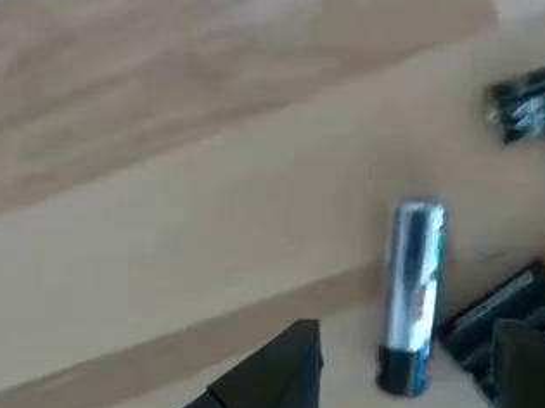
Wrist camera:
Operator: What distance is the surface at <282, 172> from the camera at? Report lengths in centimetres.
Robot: 14
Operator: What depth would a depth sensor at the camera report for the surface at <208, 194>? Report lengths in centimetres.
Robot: 15
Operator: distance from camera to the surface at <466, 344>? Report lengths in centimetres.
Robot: 14
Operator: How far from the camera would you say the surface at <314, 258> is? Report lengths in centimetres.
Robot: 15
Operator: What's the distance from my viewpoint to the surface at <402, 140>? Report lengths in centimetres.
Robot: 14
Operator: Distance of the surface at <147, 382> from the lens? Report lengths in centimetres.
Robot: 17
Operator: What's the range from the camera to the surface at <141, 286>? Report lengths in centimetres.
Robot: 16
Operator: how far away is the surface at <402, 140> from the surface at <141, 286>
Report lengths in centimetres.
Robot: 8
